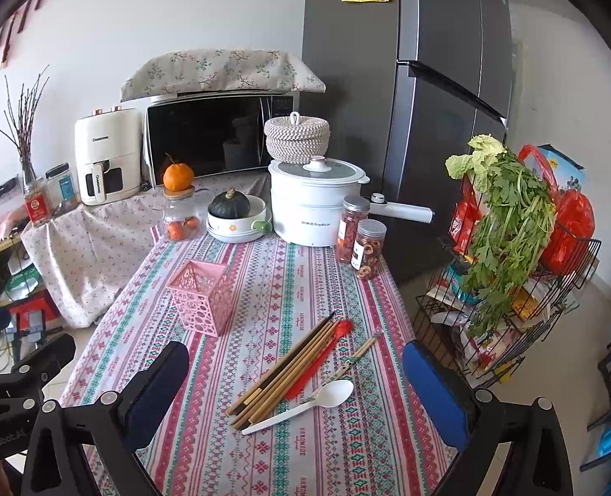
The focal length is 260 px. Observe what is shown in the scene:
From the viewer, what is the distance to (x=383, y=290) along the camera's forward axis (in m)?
0.513

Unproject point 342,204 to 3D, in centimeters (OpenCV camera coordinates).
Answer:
(8.3, -9.6, 56.1)

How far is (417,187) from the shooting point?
73.2cm

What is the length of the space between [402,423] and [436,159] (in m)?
0.754

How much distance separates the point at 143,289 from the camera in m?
0.454

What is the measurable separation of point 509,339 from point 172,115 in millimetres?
964

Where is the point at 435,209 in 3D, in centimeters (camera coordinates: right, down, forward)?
(48.0, -15.1, 85.3)

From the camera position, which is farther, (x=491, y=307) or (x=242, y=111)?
(x=242, y=111)

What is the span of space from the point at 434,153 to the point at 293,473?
861 millimetres

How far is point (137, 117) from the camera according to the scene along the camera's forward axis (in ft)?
1.962

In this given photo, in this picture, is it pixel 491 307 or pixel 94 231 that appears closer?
pixel 491 307

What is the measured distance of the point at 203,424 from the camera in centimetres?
25.5

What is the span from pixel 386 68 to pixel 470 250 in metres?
0.555

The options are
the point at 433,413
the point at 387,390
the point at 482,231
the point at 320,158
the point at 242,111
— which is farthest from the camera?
the point at 242,111

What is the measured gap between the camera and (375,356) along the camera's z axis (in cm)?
37.2

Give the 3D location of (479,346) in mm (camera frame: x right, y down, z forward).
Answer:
(359, 191, 406)

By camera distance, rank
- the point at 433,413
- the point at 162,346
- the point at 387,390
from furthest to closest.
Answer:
1. the point at 162,346
2. the point at 387,390
3. the point at 433,413

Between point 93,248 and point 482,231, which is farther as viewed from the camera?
point 93,248

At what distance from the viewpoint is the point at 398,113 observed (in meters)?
0.612

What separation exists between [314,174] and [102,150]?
622mm

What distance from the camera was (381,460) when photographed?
0.723 ft

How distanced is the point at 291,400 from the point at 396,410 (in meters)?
0.148

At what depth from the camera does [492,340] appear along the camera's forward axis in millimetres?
381
